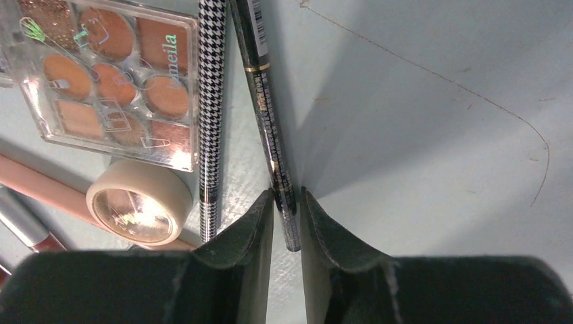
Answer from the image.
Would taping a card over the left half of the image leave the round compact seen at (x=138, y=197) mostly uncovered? No
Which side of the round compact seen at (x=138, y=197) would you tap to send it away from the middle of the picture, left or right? Right
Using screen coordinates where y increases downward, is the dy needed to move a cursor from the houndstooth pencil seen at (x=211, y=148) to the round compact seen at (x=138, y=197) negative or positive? Positive
